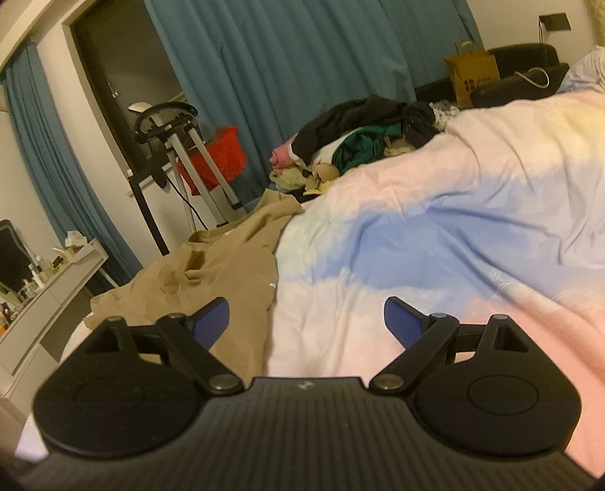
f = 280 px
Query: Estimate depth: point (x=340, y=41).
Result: ~123.3 centimeters
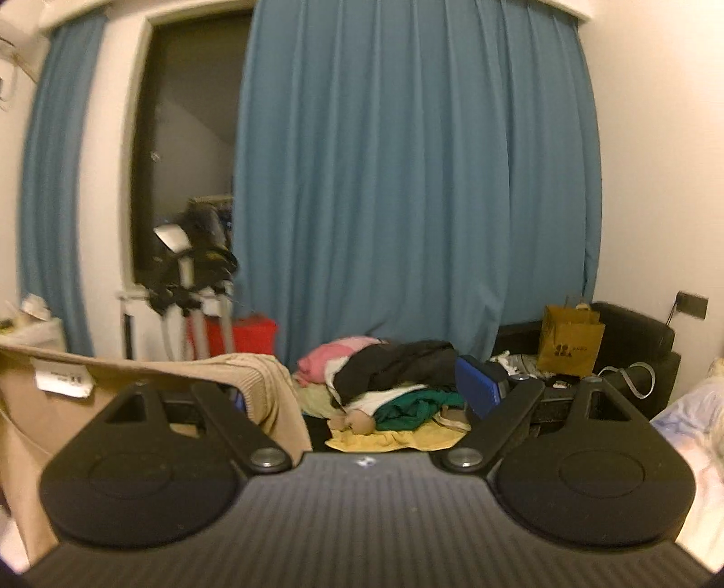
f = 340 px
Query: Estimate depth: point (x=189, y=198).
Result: ~148.2 centimeters
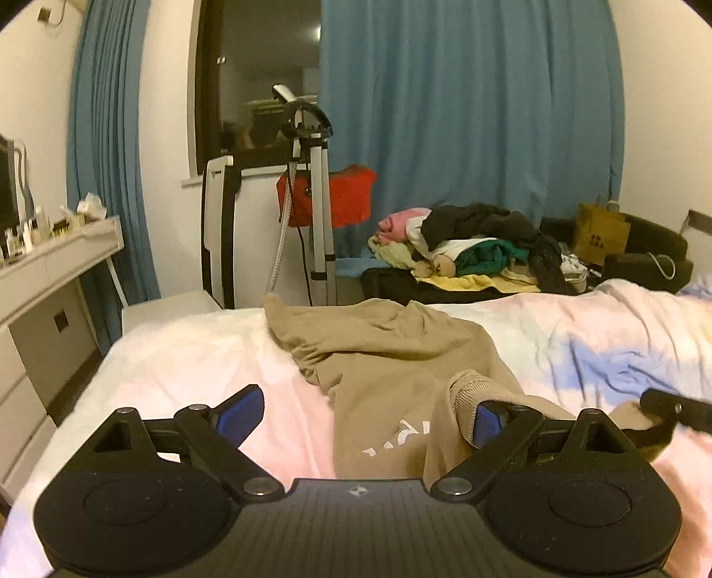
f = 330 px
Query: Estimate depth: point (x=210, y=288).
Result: ~133.8 centimeters
